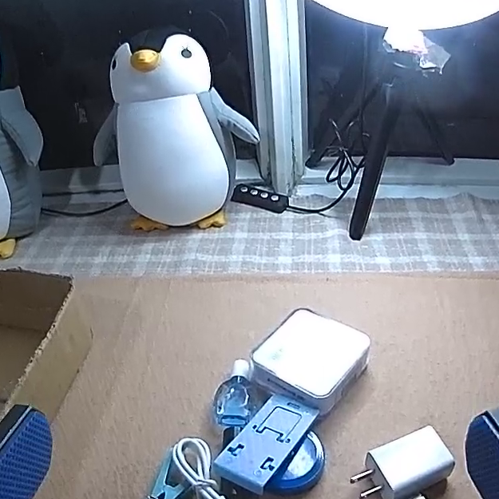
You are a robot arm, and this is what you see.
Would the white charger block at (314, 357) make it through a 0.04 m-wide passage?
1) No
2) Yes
1) No
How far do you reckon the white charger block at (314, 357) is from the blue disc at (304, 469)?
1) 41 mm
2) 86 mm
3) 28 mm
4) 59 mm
2) 86 mm
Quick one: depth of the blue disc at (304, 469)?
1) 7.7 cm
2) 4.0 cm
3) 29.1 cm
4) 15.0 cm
3) 29.1 cm
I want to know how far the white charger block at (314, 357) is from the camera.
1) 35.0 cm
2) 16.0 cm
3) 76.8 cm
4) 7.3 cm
1) 35.0 cm
